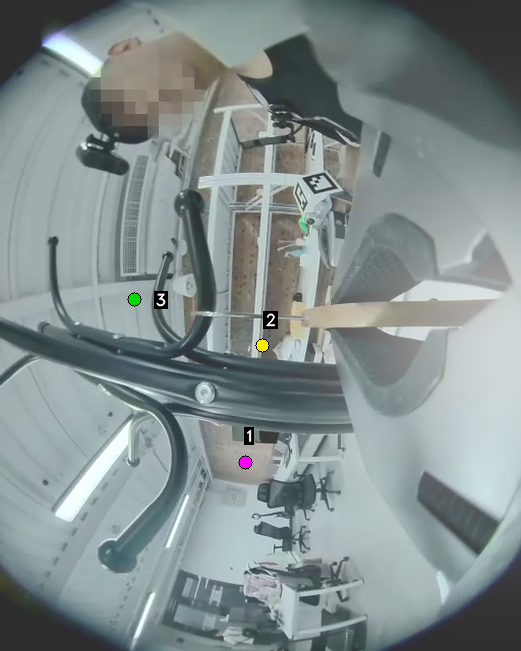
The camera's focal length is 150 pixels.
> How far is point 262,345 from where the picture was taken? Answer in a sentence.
The distance between the lens and point 262,345 is 2.02 metres.
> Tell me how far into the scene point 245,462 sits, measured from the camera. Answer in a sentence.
The z-distance from the camera to point 245,462 is 2.90 metres.
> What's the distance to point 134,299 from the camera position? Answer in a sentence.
In this image, the depth of point 134,299 is roughly 1.50 metres.
